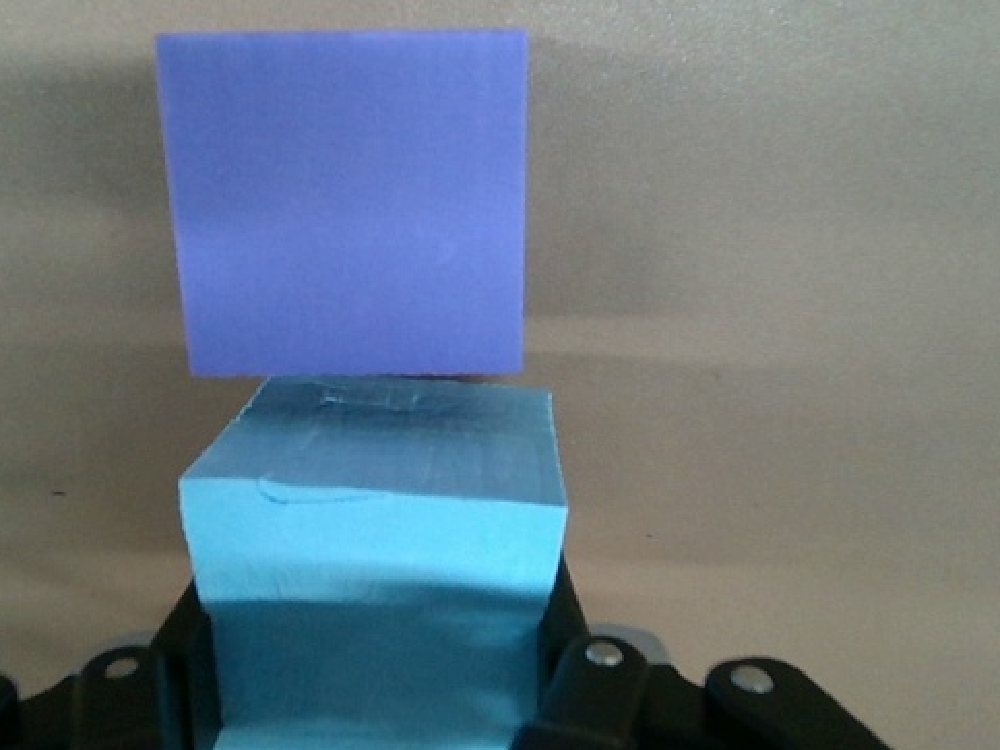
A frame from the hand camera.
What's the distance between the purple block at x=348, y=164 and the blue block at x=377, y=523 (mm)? Around 58 mm, point to point.
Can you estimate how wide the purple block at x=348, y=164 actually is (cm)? Probably around 5.6 cm.
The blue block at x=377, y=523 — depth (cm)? Close to 12.9 cm.
